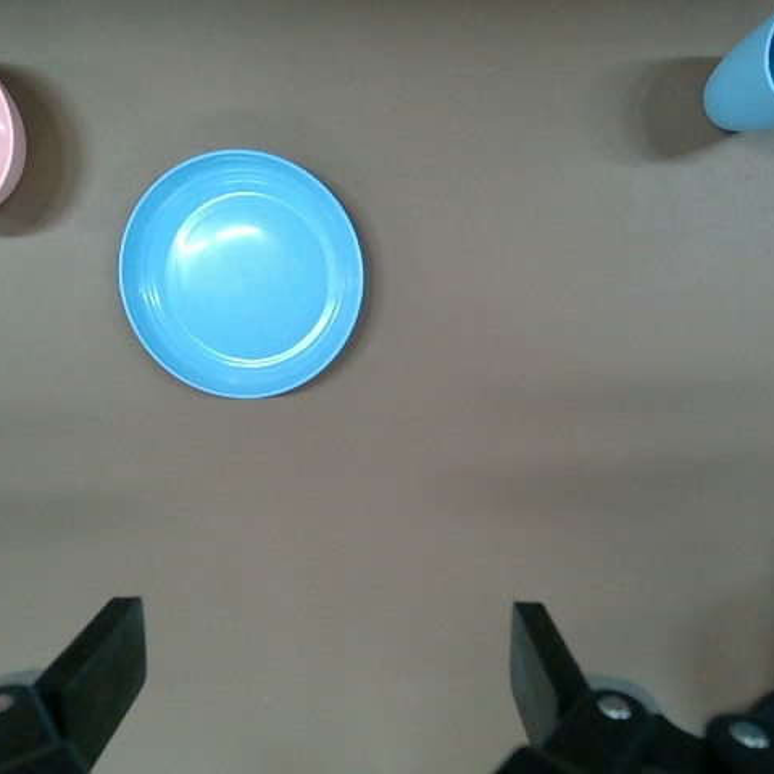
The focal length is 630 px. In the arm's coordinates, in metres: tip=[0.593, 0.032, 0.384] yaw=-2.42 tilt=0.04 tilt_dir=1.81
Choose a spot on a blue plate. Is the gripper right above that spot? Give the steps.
Blue plate: pixel (239, 250)
Spot straight below the gripper: (367, 389)
Gap right in the picture ≈ -0.105 m
Gap up in the picture ≈ 0.120 m
Picture right, in the arm's axes = (cos(yaw), sin(yaw)) = (cos(-2.42), sin(-2.42)) = (-0.751, -0.661)
Picture up, in the arm's axes = (-sin(yaw), cos(yaw)) = (0.661, -0.751)
Move = gap right × picture right + gap up × picture up = -0.105 × (-0.751, -0.661) + 0.120 × (0.661, -0.751) = (0.158, -0.021) m
Target = tip + move = (0.593, 0.032) + (0.158, -0.021) = (0.751, 0.011) m
Distance to move = √(0.158² + (-0.021)²) = 0.159 m
Lined up (within 0.02 m)? 0.159 ≥ 0.02, so no
